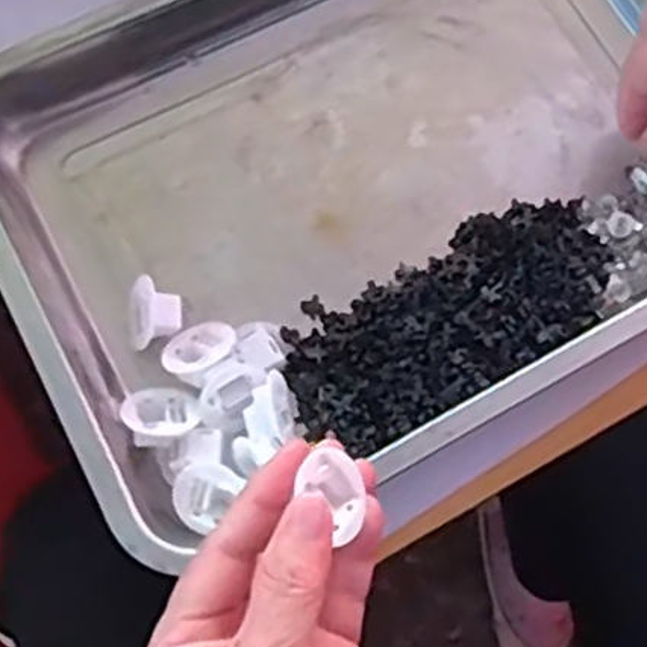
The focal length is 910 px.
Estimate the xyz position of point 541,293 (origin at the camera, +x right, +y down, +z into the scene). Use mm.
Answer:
(105, -15, 431)

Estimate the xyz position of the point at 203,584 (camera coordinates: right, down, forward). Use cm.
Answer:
(-4.0, 9.0, 32.4)

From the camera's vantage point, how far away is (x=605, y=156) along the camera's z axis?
0.465 metres

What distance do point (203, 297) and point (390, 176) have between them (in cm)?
11.3

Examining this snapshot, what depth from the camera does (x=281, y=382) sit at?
43.1 cm

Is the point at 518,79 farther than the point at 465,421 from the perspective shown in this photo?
Yes

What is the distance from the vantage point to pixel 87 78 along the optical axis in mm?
497

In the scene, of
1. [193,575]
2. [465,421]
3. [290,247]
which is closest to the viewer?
[193,575]

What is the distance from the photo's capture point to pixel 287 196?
47.6cm

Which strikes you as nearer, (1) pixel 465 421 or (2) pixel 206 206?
(1) pixel 465 421

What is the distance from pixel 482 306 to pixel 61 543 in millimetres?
260

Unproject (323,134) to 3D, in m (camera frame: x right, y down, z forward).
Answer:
(0.001, -0.100, 0.485)

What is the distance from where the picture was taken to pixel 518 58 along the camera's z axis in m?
0.489

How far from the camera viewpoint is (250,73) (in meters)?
0.499

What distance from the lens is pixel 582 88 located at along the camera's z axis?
480 mm

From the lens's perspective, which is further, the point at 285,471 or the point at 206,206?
the point at 206,206

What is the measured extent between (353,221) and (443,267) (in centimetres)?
5.3

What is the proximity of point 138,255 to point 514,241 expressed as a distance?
188 millimetres

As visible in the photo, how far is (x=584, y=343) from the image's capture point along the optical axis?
410mm

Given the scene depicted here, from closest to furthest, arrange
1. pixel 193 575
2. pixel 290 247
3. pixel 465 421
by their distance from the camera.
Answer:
pixel 193 575 < pixel 465 421 < pixel 290 247

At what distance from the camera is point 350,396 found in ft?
1.402

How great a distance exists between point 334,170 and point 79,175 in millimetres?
129

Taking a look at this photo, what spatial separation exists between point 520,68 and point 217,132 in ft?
0.545
